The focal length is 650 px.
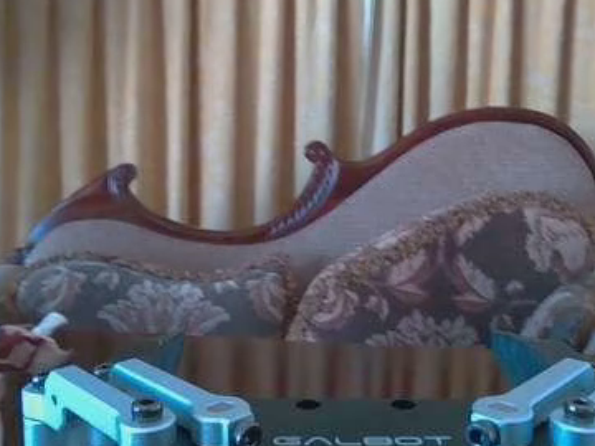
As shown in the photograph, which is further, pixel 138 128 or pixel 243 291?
pixel 138 128

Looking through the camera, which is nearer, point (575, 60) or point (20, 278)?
point (20, 278)

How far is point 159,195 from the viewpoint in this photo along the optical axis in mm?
2425

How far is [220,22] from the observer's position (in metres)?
2.309

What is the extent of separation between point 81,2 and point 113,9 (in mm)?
121

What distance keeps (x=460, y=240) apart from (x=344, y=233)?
1.188 feet

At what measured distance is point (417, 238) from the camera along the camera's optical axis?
158.4 cm

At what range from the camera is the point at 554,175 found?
67.63 inches

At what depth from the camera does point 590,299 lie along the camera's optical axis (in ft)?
4.333

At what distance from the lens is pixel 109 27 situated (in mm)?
2362

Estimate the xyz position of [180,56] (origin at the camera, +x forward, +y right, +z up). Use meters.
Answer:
(2.344, -0.424, 0.609)

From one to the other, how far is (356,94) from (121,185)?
907mm

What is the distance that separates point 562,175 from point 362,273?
0.624m

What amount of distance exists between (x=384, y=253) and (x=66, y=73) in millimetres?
1485

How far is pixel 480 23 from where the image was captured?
2.282 meters

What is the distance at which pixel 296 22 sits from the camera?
2.299 metres

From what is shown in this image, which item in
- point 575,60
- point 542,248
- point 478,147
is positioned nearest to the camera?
point 542,248

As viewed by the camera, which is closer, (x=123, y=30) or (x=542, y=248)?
(x=542, y=248)

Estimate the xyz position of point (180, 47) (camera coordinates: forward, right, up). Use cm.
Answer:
(233.8, -42.4, 64.4)

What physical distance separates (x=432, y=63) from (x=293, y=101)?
1.709ft

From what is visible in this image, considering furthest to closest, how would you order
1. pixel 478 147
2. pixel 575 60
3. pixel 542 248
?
pixel 575 60
pixel 478 147
pixel 542 248

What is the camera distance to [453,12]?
7.466 ft

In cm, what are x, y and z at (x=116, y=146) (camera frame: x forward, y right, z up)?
(243.5, -68.0, 29.2)
